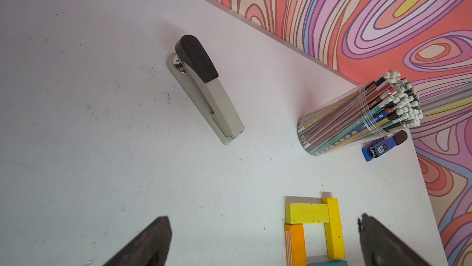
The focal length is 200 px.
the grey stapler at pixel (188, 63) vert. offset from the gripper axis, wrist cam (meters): up: 0.029
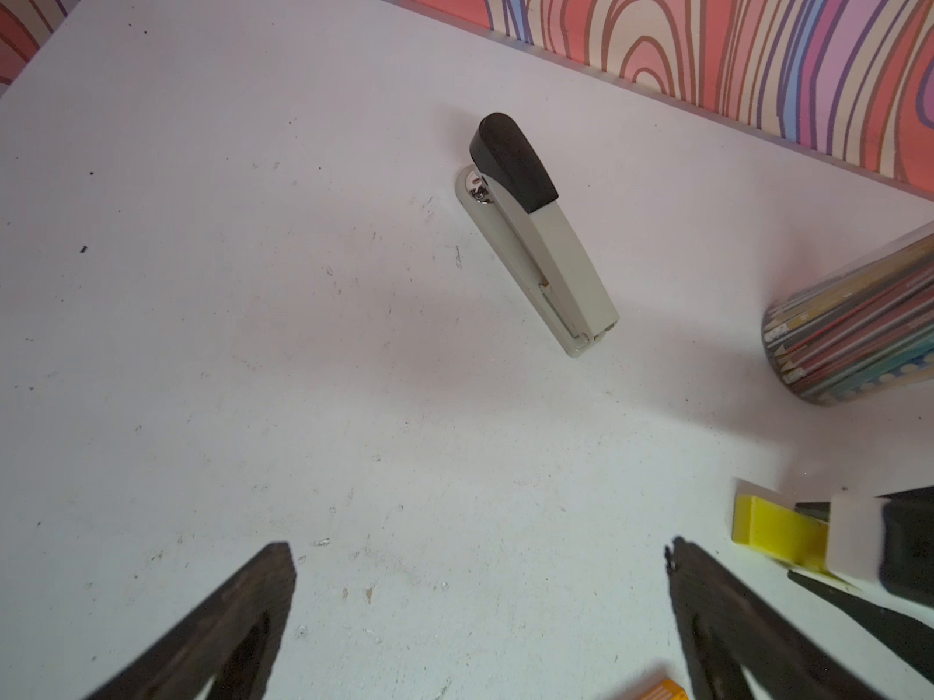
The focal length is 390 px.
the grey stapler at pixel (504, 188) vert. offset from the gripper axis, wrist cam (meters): up: 0.060
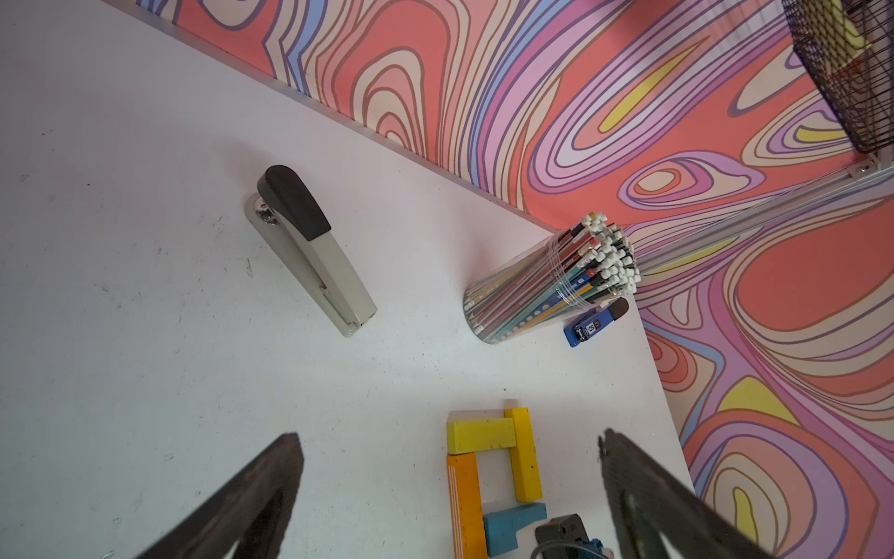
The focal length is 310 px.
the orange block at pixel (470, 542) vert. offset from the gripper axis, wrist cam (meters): down: 0.245
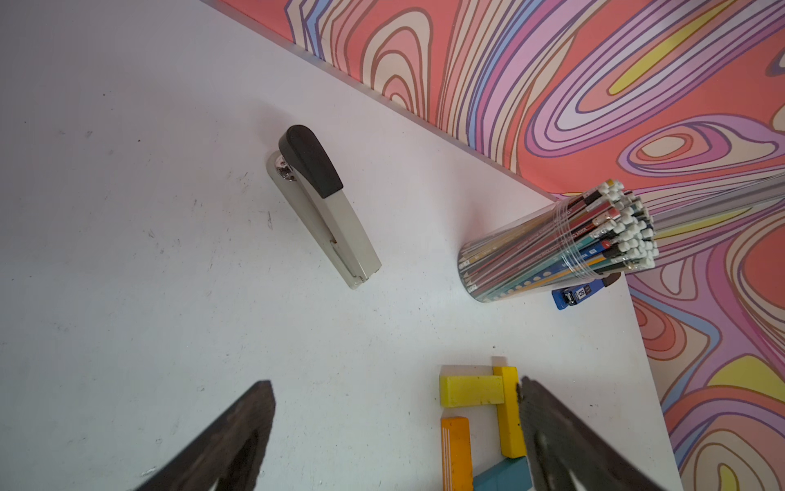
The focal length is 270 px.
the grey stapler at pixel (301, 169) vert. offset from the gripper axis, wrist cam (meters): up: 0.033
